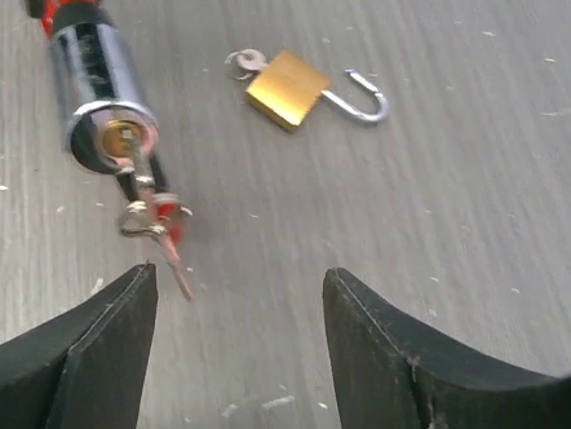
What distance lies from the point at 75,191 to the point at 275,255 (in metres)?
0.120

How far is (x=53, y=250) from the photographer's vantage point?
26.3 cm

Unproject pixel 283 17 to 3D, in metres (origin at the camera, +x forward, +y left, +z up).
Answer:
(0.371, 0.002, 0.144)

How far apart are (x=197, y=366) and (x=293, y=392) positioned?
54mm

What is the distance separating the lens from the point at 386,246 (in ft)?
1.061

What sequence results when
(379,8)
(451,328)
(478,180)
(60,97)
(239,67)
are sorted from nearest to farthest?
1. (60,97)
2. (451,328)
3. (239,67)
4. (478,180)
5. (379,8)

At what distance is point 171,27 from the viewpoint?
33.9cm

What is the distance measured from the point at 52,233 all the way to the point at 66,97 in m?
0.159

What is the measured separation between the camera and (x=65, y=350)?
0.082 m

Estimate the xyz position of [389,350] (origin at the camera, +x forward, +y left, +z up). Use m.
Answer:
(0.086, -0.017, -0.023)

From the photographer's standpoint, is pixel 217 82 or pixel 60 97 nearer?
pixel 60 97

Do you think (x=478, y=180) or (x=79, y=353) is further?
(x=478, y=180)

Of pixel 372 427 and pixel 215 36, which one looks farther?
pixel 215 36

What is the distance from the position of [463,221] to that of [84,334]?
30.1cm

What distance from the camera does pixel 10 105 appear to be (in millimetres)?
286

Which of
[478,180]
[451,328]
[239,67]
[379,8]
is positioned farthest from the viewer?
[379,8]

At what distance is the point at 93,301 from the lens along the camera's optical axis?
0.109 metres

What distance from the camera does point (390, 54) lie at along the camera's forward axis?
38.6cm

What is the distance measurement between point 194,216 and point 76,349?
0.213m

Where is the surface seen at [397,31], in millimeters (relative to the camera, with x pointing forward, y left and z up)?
(398, -85, 141)

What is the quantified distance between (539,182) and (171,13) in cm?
28.8

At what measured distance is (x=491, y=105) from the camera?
0.396m

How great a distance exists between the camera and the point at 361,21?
39.2 centimetres
